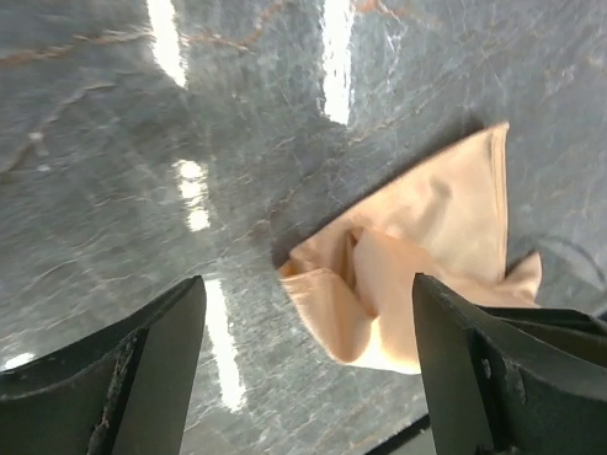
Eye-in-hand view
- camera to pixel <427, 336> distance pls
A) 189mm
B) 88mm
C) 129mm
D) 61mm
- C)
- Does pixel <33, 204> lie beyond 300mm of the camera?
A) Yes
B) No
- B)
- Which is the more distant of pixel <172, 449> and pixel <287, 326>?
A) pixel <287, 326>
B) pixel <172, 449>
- A)
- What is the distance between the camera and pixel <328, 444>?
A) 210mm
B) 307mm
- B)
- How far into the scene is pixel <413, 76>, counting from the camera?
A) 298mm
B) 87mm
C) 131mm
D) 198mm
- D)
